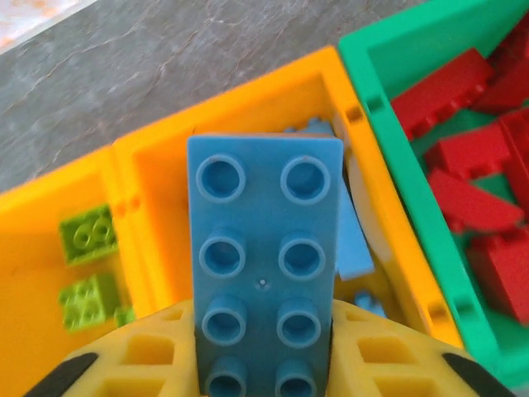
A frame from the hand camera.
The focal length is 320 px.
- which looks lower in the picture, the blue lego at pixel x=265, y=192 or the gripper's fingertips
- In the picture, the gripper's fingertips appear lower than the blue lego at pixel x=265, y=192.
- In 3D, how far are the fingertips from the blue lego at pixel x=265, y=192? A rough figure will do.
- It's 5 cm.
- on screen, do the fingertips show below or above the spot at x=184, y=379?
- In the shot, the fingertips are above the spot at x=184, y=379.
